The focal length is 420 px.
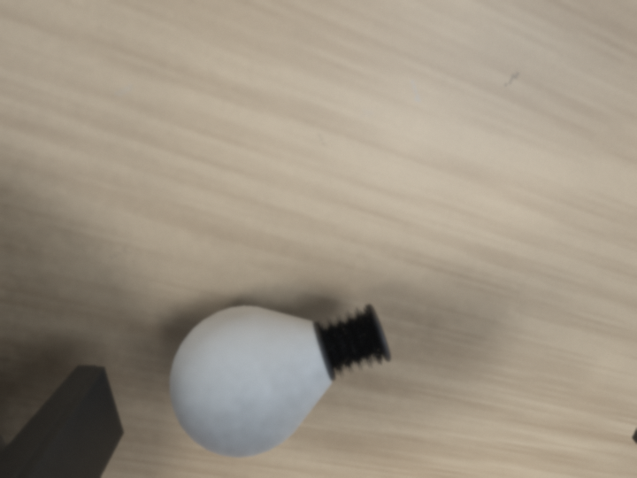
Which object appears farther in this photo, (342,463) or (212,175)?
(342,463)

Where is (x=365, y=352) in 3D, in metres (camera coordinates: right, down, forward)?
(0.010, 0.025, 0.090)

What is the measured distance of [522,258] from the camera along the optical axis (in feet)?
0.364

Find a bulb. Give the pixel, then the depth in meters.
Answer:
[263,373], 0.080 meters

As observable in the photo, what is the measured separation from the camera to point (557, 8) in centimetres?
9.0

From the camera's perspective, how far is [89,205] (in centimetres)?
9.1

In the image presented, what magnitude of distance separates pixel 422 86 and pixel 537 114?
0.029 meters

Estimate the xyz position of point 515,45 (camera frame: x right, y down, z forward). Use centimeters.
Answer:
(4.3, -4.2, 9.1)

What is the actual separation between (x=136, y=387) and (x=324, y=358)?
55mm

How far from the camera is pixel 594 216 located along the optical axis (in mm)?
110

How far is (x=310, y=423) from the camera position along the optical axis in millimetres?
121

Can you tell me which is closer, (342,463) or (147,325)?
(147,325)

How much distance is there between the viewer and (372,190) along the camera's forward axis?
0.323 feet

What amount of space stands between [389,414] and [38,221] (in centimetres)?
10.5

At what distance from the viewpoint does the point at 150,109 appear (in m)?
0.086

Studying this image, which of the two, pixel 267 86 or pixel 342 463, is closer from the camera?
pixel 267 86

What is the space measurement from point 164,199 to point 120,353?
0.042 meters

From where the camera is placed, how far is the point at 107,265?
0.096 meters
